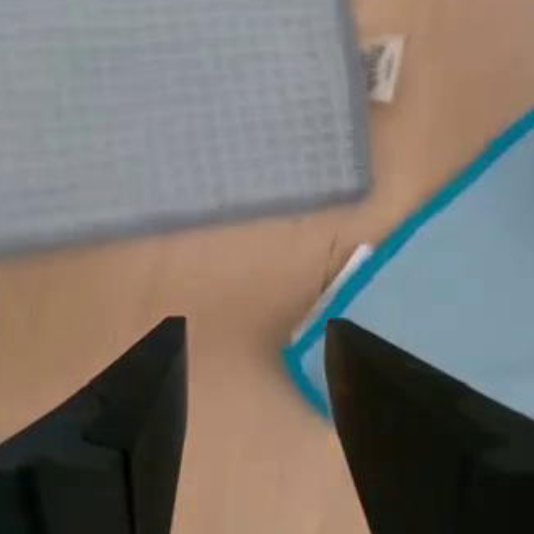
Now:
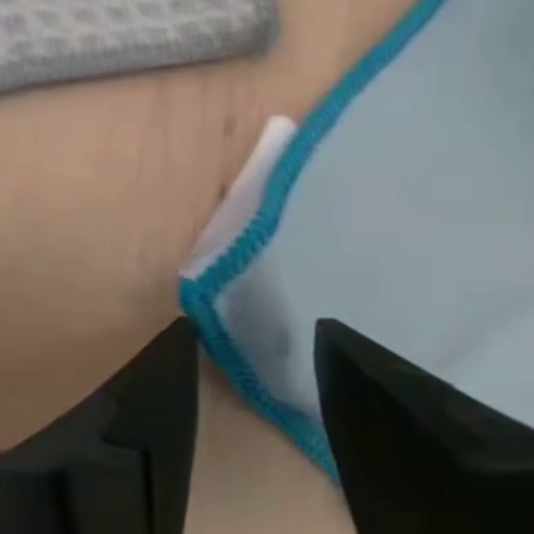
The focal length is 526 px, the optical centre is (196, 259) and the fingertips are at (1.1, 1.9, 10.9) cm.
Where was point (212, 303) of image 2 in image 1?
[301, 359]
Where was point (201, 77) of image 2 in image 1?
[319, 219]
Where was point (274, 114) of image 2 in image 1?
[361, 243]
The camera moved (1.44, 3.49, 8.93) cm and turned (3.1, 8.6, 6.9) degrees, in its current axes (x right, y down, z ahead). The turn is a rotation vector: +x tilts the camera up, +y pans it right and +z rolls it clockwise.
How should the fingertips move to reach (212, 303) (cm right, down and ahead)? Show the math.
Same point in image 1: (301, 359)
Lens distortion: small
With the camera's turn undone = (301, 359) rotated by (-3.1, -8.6, -6.9) degrees = (234, 378)
Shift in y = 378 - 303 = 75 px
Pixels from centre = 378 - 259 = 119 px
Depth = (focal length × move down - pixels from centre × move ahead) / shift = (526 × 3.49 - 119 × 8.93) / 75 = (1835.74 - 1062.67) / 75 = 773.07 / 75 = 10.3 cm
Right of the camera = (x - centre x) × depth / focal length = (212 - 196) × 10.3 / 526 = 0.3 cm
Down from the camera = (y - centre y) × depth / focal length = (303 - 259) × 10.3 / 526 = 0.9 cm
Offset = (right, down, depth) - fingertips = (0.3, 0.9, 10.3) - (1.1, 1.9, 10.9) = (-0.8, -1.0, -0.6) cm
Would the fingertips close on that exact spot? maybe
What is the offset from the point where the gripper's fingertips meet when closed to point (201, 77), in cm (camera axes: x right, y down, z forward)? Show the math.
Same point in image 1: (319, 219)
Lens distortion: small
With the camera's turn undone = (319, 219) rotated by (-3.1, -8.6, -6.9) degrees = (234, 239)
Shift in y = 239 - 77 = 162 px
Pixels from centre = 239 - 259 = -20 px
Depth = (focal length × move down - pixels from centre × move ahead) / shift = (526 × 3.49 - (-20) × 8.93) / 162 = (1835.74 - (-178.6)) / 162 = 2014.34 / 162 = 12.4 cm
Right of the camera = (x - centre x) × depth / focal length = (201 - 196) × 12.4 / 526 = 0.1 cm
Down from the camera = (y - centre y) × depth / focal length = (77 - 259) × 12.4 / 526 = -4.3 cm
Offset = (right, down, depth) - fingertips = (0.1, -4.3, 12.4) - (1.1, 1.9, 10.9) = (-1.0, -6.2, 1.5) cm
Would the fingertips close on that exact spot? no
